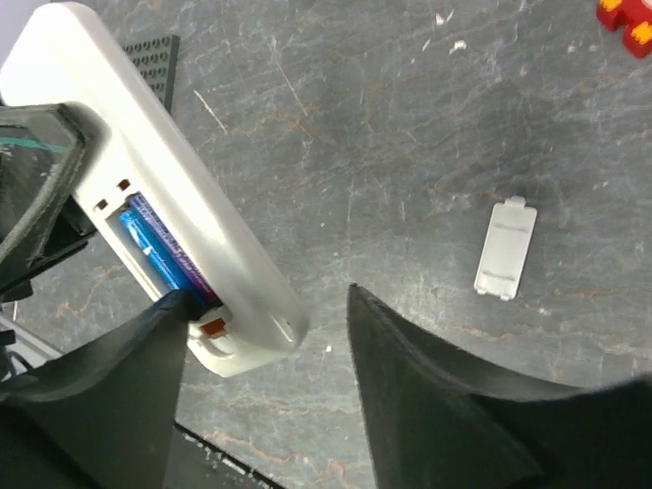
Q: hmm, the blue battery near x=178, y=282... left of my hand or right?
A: left
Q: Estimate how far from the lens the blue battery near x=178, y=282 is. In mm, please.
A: 140 millimeters
